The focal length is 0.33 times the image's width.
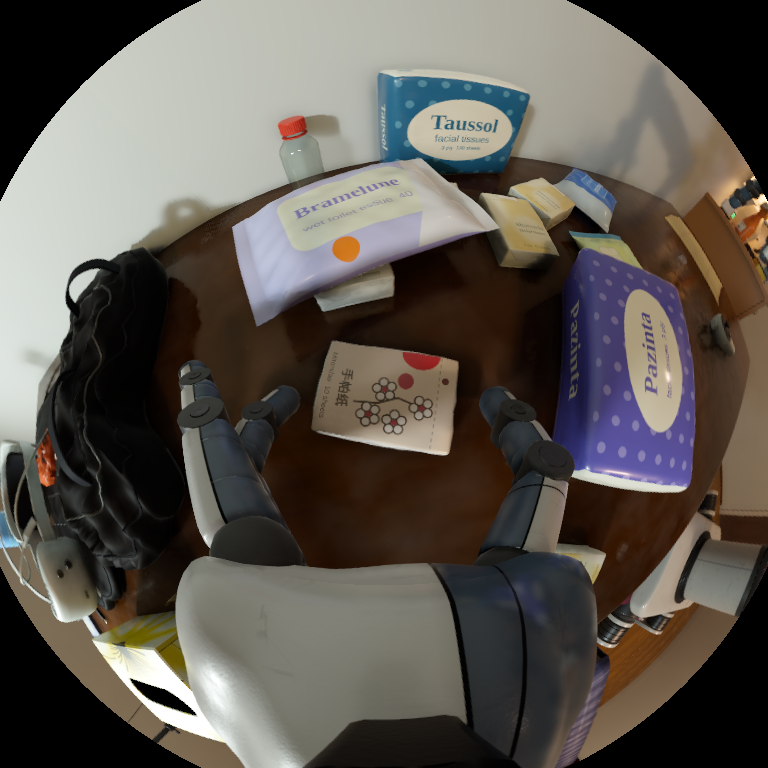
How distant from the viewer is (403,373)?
0.14 metres

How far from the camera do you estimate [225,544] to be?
0.03 metres

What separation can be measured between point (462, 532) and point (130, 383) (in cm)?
28.2

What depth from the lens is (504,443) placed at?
0.10 m

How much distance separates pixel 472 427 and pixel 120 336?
273 mm

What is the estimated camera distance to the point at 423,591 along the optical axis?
1.02 inches

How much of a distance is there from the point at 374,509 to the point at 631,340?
0.18m

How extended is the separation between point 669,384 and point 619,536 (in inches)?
5.61

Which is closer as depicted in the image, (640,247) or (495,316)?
(495,316)

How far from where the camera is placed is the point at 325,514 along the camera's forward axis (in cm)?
14.1

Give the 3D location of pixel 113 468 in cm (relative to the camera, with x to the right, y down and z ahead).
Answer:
(-16.6, 5.2, 8.7)

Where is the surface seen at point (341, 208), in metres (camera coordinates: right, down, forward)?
(-0.026, -0.109, 0.132)

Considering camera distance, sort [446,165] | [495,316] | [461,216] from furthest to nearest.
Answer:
[446,165] > [495,316] > [461,216]

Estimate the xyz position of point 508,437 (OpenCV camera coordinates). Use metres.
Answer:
(0.055, 0.023, 0.102)

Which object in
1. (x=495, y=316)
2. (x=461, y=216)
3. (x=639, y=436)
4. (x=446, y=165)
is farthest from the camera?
(x=446, y=165)

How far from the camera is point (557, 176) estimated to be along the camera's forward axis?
0.734ft

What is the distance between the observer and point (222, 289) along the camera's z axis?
181 mm

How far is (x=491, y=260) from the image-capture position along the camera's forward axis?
0.18 m

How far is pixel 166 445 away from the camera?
151mm

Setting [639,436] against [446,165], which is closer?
[639,436]

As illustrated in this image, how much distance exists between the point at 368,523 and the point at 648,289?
0.25 meters

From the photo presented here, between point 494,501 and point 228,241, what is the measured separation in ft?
1.04

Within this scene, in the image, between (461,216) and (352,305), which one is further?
(352,305)
